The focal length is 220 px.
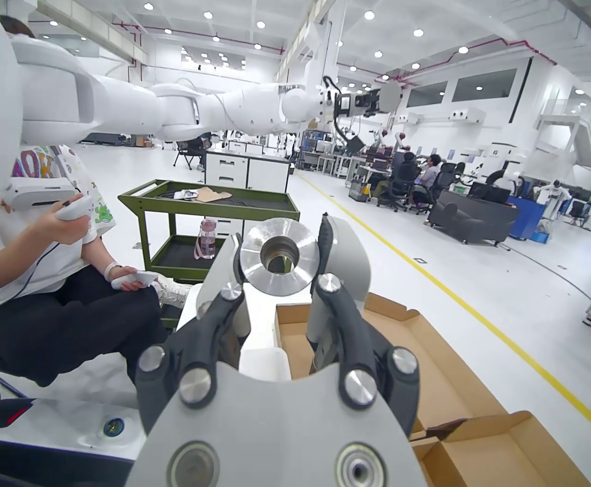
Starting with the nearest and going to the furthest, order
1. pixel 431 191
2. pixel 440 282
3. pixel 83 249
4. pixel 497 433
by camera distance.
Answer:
pixel 497 433 < pixel 83 249 < pixel 440 282 < pixel 431 191

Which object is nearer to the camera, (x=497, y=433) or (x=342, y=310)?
(x=342, y=310)

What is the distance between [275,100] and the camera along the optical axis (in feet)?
1.711

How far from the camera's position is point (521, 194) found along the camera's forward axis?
3154 mm

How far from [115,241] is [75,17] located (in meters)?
5.515

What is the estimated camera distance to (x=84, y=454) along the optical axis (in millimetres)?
442

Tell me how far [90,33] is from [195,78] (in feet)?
7.871

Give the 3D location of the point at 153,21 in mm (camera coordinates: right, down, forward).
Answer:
(-3496, -5452, 5265)

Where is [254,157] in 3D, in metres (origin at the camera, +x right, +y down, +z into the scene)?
(-0.284, -0.613, 1.791)

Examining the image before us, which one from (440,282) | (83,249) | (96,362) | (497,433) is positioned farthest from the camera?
(440,282)

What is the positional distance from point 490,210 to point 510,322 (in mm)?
1772

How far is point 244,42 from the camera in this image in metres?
5.876

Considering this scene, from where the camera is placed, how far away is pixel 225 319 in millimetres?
80

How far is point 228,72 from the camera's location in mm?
5957

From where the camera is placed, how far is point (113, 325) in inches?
20.55

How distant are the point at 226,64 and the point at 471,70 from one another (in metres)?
6.304

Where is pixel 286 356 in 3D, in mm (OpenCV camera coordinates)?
(-6, 229, 404)

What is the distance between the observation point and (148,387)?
0.061 m

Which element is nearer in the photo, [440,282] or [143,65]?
[440,282]

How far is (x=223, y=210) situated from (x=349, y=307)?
859mm

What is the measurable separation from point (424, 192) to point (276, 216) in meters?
3.860

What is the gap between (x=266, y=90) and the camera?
0.521 meters

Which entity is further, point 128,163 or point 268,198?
point 128,163
